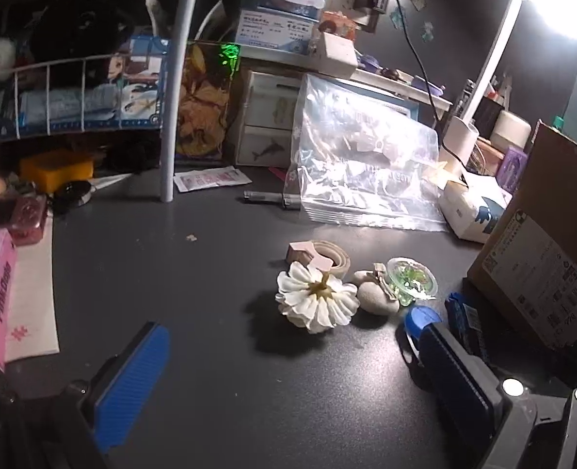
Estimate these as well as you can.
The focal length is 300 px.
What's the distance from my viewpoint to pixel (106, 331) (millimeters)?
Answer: ~150 mm.
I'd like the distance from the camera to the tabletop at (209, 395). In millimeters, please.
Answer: ~138 mm.
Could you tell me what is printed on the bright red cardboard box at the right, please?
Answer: The cardboard box at the right is brown rather than bright red, and its printing is too unclear to read.
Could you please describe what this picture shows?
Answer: A robot gripper with blue pads reaches over a dark table holding a small cluster of objects, with a clear plastic bag, a cardboard box and assorted clutter around them.
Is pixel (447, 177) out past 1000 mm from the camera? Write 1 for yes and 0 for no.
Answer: 0
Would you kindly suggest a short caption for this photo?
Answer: Small objects on a cluttered dark table
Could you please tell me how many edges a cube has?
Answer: A cube has twelve edges.
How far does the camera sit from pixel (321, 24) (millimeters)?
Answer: ~343 mm.
